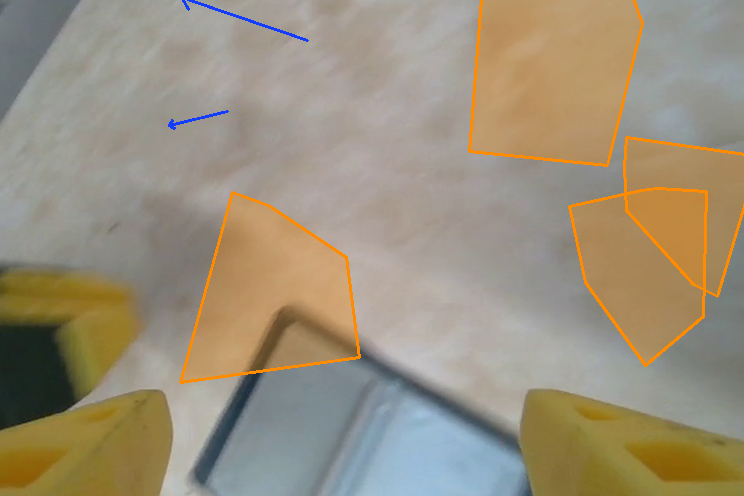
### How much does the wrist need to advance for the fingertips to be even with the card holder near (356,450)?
92 mm

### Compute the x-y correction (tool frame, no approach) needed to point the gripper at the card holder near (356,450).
6 mm right, then 120 mm down

